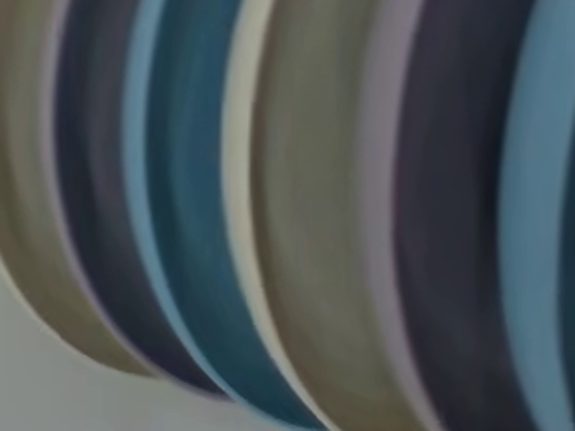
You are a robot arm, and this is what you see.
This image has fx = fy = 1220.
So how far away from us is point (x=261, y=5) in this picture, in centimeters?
28.5cm
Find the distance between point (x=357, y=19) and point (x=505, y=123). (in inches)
1.9in
